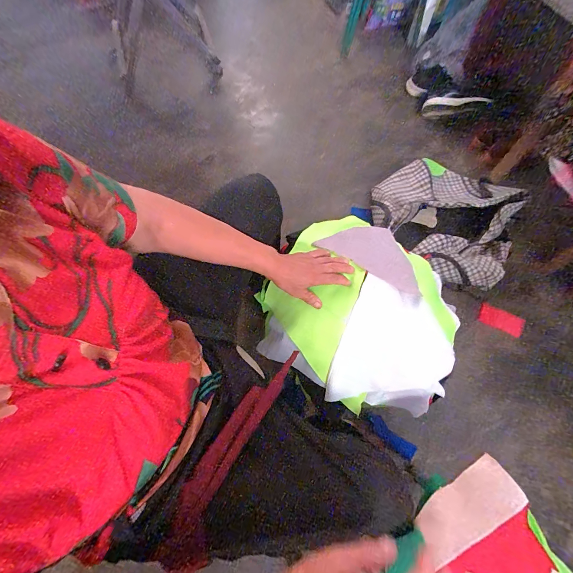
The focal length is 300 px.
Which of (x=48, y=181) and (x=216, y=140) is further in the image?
(x=216, y=140)

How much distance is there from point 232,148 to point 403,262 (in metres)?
0.934

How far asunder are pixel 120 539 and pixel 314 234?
0.563 meters

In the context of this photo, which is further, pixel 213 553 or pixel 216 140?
pixel 216 140

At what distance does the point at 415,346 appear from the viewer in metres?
0.534

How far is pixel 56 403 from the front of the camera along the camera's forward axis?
8.02 inches

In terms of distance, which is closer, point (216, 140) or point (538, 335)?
point (538, 335)

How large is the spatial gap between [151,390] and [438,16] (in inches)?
75.53

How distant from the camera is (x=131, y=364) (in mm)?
276

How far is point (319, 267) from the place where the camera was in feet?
1.869

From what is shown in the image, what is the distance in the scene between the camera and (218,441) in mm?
394

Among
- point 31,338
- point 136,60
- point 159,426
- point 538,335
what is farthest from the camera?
point 136,60

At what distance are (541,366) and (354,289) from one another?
0.720 meters

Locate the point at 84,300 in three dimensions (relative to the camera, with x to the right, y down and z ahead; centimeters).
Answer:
(-17.4, 1.2, 25.5)

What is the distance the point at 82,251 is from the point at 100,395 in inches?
5.25

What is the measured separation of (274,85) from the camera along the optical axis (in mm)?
1413

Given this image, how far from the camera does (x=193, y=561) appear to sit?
1.035ft

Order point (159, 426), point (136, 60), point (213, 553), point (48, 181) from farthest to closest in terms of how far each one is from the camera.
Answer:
point (136, 60), point (213, 553), point (159, 426), point (48, 181)

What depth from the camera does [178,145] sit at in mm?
1267

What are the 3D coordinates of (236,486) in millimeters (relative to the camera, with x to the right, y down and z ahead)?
(-63, 254, 376)

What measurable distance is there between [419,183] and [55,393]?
1123 mm

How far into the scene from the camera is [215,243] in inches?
18.77

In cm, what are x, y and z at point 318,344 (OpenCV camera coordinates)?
(6.2, 11.3, 57.3)
